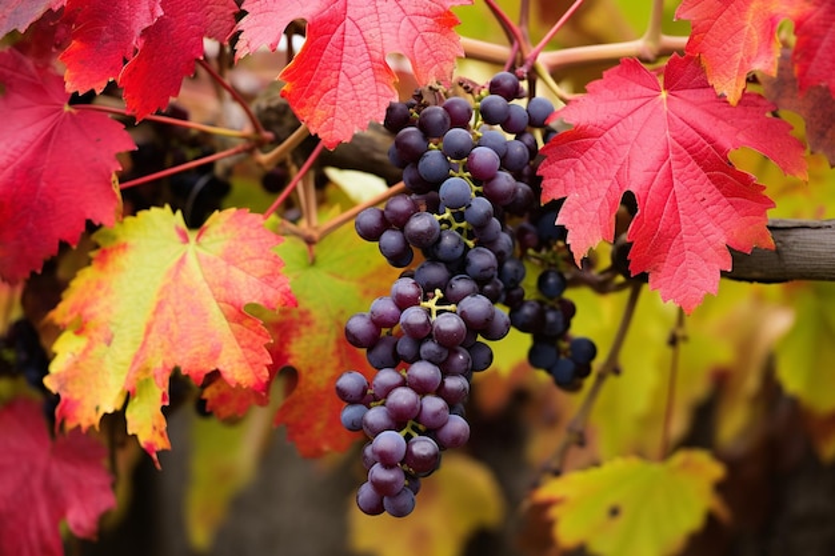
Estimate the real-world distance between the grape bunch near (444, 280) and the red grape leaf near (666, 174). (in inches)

4.4

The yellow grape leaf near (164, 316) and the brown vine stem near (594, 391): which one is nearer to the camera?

yellow grape leaf

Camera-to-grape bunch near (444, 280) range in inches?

23.9

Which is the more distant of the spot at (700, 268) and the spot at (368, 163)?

spot at (368, 163)

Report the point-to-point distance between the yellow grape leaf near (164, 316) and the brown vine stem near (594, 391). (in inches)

10.7

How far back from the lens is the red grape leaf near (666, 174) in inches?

24.6

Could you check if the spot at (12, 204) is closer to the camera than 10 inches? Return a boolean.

False

